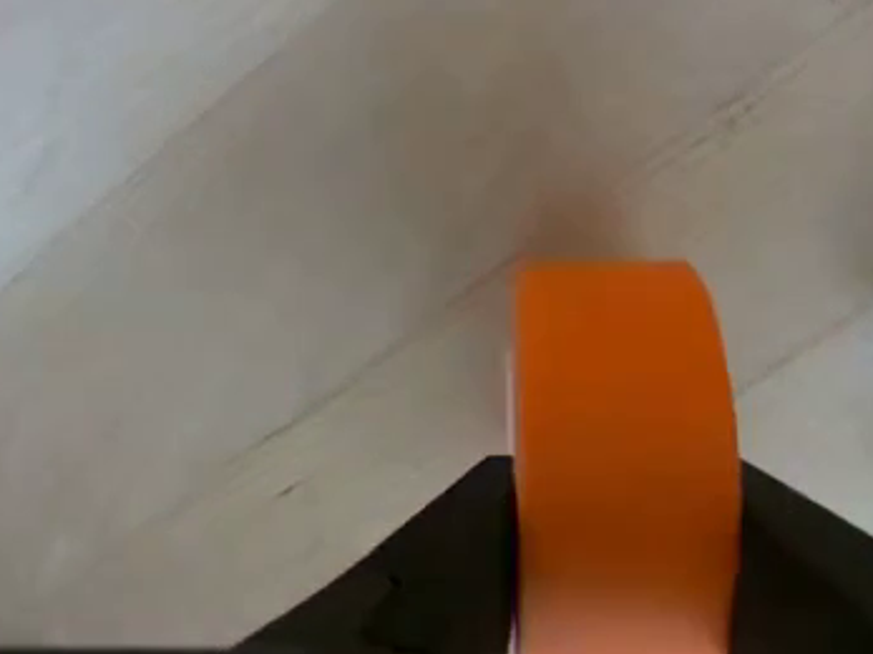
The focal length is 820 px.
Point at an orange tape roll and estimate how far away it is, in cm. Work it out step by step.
Position in the image: (630, 494)
Edge pixels: (518, 482), (739, 478)
Span in the image = sqrt((739 - 518)^2 + (482 - 478)^2) = 221 px
True span ≈ 2.4 cm
Depth = focal length * true span / span in the image = 820 * 2.4 / 221 = 8.9 cm
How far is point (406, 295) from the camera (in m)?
0.135
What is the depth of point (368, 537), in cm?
15.7
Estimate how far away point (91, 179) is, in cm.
12.1
